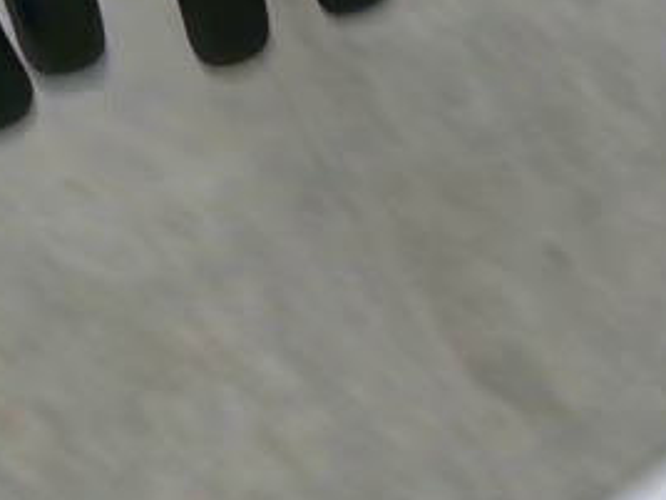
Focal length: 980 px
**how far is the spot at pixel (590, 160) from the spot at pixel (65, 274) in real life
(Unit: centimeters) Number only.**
32.7

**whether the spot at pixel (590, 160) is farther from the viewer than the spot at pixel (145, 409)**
Yes.

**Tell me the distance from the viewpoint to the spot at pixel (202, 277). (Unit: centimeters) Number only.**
53.9

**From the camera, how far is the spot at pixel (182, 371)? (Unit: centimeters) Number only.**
52.8

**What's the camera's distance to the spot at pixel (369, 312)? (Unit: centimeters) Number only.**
56.2

